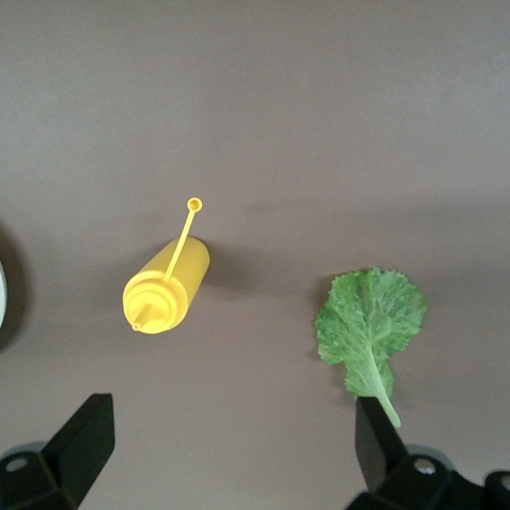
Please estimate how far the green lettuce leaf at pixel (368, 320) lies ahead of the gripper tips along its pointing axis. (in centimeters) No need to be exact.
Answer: about 27 centimetres
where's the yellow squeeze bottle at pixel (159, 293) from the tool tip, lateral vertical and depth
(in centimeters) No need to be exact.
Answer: 6 centimetres to the left, then 2 centimetres up, then 13 centimetres forward
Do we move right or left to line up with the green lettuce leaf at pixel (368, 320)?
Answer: right
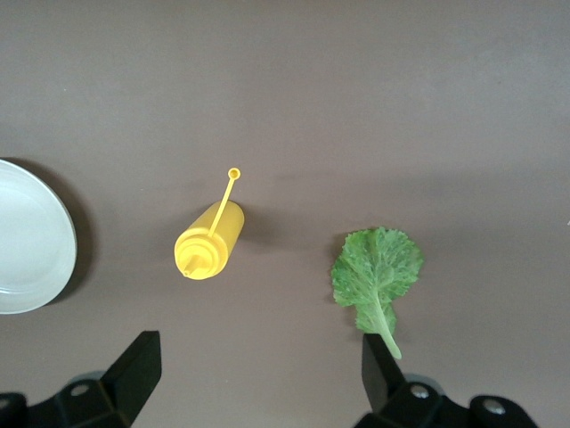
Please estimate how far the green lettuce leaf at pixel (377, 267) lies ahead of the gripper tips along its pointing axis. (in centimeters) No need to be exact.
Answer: about 27 centimetres
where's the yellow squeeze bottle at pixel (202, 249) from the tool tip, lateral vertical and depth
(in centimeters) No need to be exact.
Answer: 6 centimetres to the left, then 2 centimetres up, then 13 centimetres forward
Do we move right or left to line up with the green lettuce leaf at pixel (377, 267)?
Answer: right
